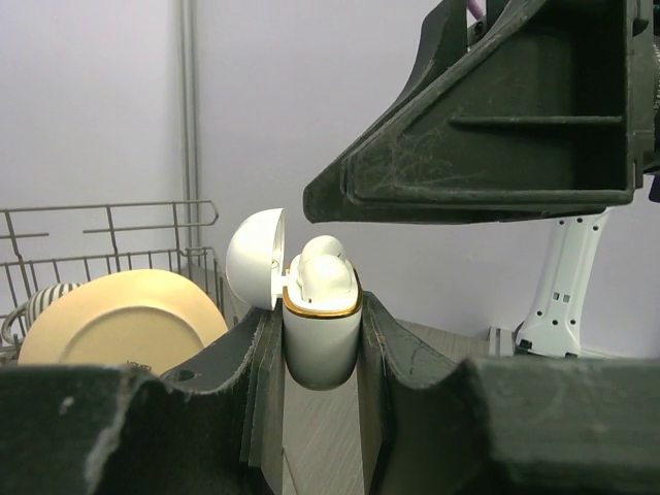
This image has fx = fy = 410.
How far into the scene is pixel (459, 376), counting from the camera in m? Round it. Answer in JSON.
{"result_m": 0.04}

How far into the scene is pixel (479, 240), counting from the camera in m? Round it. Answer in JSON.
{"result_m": 0.75}

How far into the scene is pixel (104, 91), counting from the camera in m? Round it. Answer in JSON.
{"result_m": 0.73}

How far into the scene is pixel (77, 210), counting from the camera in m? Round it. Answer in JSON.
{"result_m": 0.73}

